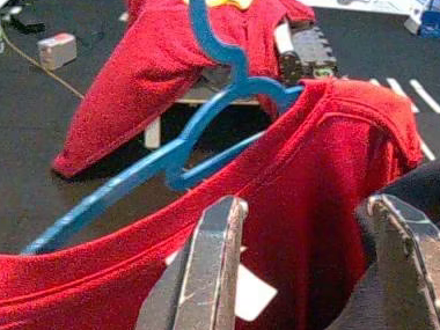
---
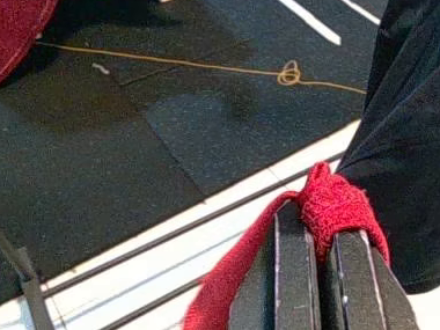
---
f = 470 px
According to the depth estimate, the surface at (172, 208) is 1.042 m from the camera.
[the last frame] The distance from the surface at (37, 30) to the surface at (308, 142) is 0.721 m.
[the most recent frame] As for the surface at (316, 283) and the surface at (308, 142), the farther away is the surface at (308, 142).
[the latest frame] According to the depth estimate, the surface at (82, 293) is 0.933 m from the camera.
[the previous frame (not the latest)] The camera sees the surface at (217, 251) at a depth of 0.086 m.
